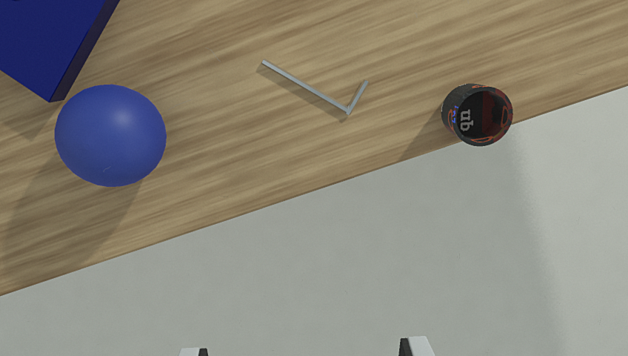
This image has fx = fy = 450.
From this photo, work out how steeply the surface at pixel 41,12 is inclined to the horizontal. About 0 degrees.
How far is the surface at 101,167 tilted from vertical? About 65 degrees.
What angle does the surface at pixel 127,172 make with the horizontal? About 50 degrees.
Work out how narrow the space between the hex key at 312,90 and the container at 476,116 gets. About 2 in.
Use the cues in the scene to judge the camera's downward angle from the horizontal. About 74 degrees.
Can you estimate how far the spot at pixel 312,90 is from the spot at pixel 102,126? About 5 in.
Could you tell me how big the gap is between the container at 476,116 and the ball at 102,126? About 6 in.
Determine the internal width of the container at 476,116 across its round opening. About 1 in.
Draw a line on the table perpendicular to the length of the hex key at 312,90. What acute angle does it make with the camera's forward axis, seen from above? About 30 degrees.
